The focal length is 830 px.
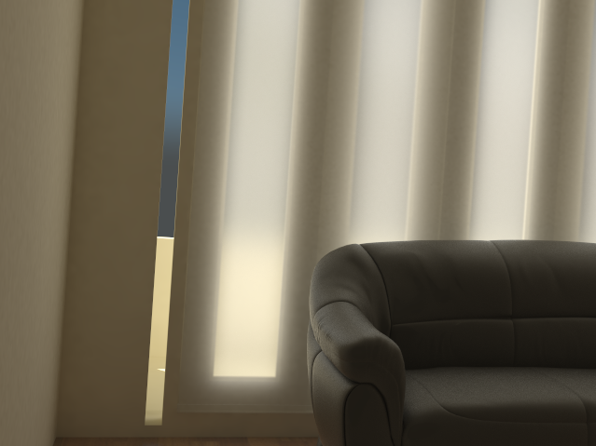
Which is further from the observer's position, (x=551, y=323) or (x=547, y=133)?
(x=547, y=133)

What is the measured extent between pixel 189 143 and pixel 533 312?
5.15 ft

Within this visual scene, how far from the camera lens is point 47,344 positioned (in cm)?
296

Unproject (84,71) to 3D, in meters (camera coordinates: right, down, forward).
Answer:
(-0.87, -0.62, 3.40)

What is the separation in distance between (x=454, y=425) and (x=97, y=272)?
1620mm

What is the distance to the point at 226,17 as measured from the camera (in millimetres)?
3451

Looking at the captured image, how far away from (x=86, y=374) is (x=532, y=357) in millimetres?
1813

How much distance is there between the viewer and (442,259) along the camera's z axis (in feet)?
10.9

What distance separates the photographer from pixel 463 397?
2714mm

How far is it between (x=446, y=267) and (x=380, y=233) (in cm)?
43

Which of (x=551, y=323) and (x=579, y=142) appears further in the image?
(x=579, y=142)

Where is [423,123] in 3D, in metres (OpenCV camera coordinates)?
(0.56, -0.44, 3.62)

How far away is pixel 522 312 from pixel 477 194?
0.63 metres

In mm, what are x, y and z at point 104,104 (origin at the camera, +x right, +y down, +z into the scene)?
(-789, -486, 3415)

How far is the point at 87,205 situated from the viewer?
11.3 feet

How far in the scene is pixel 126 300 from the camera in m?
3.48

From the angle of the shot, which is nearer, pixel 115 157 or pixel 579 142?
pixel 115 157

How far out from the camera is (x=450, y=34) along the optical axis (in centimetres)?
361

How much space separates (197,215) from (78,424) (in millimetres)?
980

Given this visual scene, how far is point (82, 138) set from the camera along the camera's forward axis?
3411 mm

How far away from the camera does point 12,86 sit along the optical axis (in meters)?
1.96
